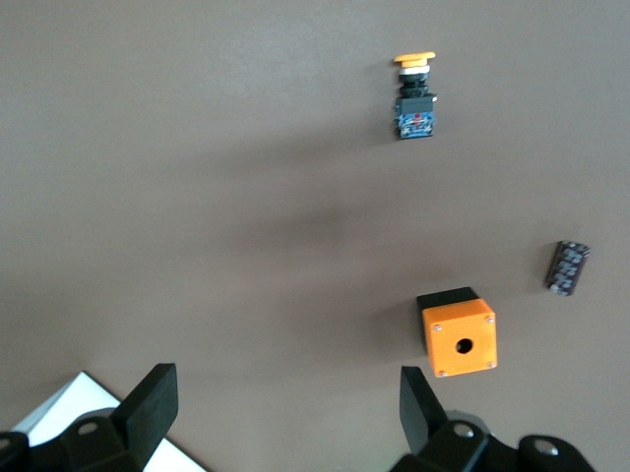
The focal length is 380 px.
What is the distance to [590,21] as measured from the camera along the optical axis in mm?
379

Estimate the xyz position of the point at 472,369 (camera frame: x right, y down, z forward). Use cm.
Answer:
(18.3, 15.7, 44.9)

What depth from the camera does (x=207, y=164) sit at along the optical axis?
42.1 centimetres

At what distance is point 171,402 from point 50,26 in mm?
407

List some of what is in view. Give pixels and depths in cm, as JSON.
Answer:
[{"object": "yellow-capped button", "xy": [414, 94], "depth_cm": 37.5}]

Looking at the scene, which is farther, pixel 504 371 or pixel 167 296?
pixel 504 371

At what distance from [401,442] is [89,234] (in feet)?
1.71

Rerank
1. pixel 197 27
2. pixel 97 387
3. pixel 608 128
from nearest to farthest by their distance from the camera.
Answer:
1. pixel 197 27
2. pixel 608 128
3. pixel 97 387

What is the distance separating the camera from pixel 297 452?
0.57m

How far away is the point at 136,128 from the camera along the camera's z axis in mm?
405

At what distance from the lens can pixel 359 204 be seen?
0.44 m

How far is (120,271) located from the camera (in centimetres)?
46.4

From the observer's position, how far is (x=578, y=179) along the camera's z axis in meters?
0.43

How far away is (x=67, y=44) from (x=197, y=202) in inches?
7.78

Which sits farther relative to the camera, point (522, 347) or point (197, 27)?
point (522, 347)

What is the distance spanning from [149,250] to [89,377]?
0.22 m

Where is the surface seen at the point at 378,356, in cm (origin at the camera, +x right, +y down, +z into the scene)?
(8.3, 16.1, 51.5)

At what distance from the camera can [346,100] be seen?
40.0cm
